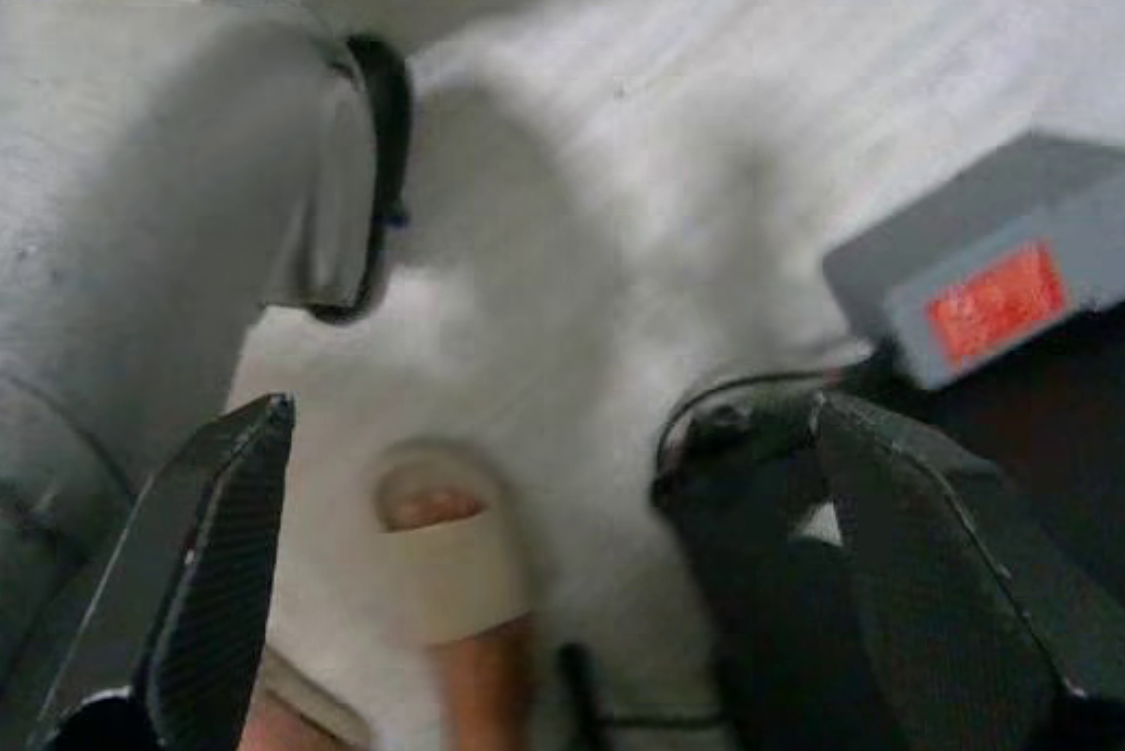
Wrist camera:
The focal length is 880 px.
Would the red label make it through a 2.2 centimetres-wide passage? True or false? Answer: false
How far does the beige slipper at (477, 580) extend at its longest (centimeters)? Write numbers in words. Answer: fourteen centimetres
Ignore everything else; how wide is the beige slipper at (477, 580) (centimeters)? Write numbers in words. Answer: ten centimetres
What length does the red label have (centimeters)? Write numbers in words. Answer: seven centimetres
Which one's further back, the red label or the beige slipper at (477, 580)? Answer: the beige slipper
